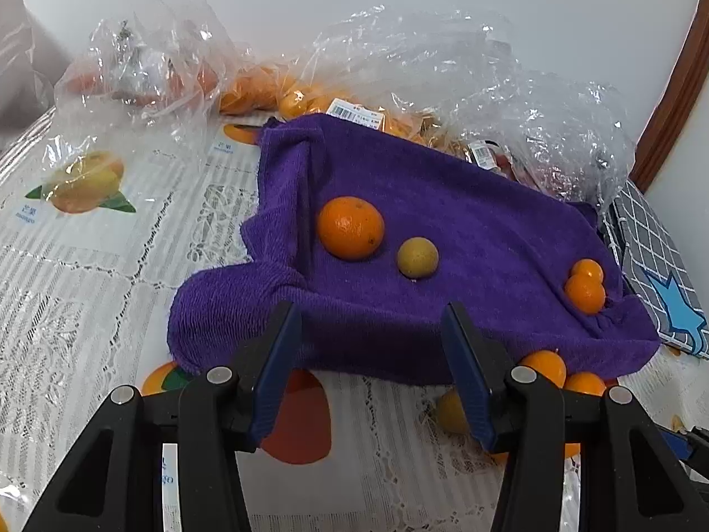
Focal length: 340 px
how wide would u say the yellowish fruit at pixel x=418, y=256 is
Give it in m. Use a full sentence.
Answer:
The width across the yellowish fruit at pixel x=418, y=256 works out to 0.027 m.
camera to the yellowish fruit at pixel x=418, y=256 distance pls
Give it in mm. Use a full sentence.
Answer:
The distance from the camera to the yellowish fruit at pixel x=418, y=256 is 212 mm.
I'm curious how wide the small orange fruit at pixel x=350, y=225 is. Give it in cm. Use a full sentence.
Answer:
A gripper closing on the small orange fruit at pixel x=350, y=225 needs an opening of about 4.1 cm.
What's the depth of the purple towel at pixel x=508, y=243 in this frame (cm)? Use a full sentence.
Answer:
The purple towel at pixel x=508, y=243 lies at roughly 30.4 cm from the camera.
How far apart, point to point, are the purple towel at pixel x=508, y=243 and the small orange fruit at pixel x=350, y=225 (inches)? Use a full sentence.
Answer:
The purple towel at pixel x=508, y=243 and the small orange fruit at pixel x=350, y=225 are 6.9 in apart.
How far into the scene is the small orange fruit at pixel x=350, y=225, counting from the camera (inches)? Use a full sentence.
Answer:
The z-distance from the camera to the small orange fruit at pixel x=350, y=225 is 7.9 in.
